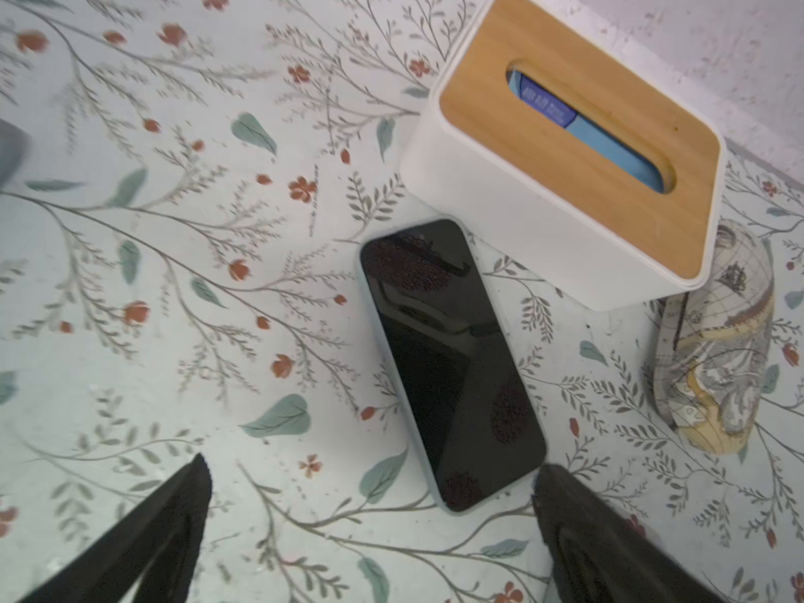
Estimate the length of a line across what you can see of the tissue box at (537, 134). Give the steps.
Real size ≈ 18.8 cm
Endpoints: (442, 73), (713, 248)
Size in the image = sqrt((713 - 442)^2 + (248 - 73)^2) = 323 px
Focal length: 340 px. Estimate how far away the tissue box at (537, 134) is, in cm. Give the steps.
Distance from the camera = focal length * real size / size in the image = 340 * 18.8 / 323 = 19.8 cm
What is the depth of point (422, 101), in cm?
25.2
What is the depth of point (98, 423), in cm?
16.0
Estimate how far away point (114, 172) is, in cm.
18.9
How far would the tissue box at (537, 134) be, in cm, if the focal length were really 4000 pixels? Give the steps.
Distance from the camera = focal length * real size / size in the image = 4000 * 18.8 / 323 = 232.8 cm
